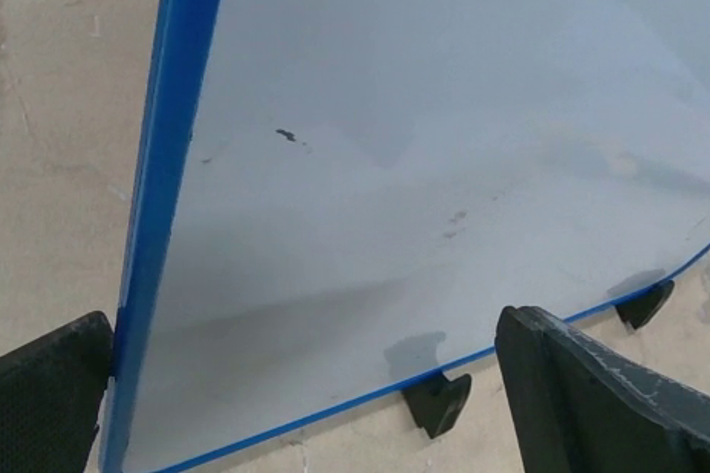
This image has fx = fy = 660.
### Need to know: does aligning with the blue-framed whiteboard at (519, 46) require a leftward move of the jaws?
No

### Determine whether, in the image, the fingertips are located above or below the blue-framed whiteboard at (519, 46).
Below

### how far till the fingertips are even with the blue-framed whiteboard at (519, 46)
About 0.022 m

